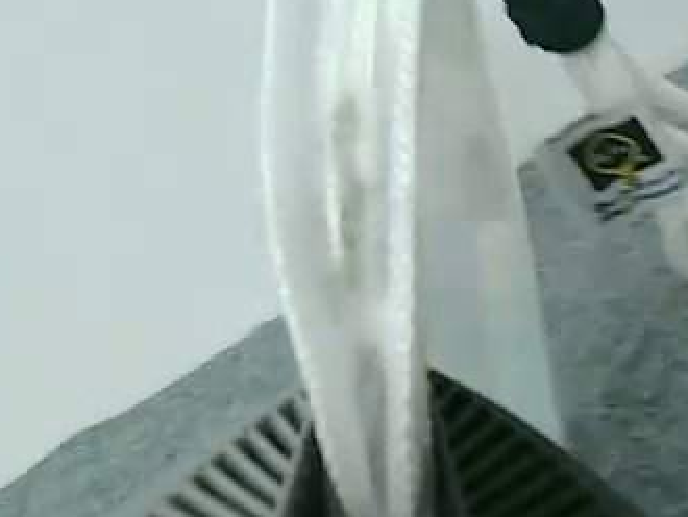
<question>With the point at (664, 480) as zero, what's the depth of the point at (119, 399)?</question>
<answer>25.5 cm</answer>
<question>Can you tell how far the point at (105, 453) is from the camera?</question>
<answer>47.4 cm</answer>
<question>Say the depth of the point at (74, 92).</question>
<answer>43.4 cm</answer>
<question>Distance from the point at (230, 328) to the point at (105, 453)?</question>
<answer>8.9 cm</answer>
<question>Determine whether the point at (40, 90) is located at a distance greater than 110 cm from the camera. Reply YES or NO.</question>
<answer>NO</answer>
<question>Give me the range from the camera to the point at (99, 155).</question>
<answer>45.4 cm</answer>
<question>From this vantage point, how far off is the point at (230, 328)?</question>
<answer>51.8 cm</answer>
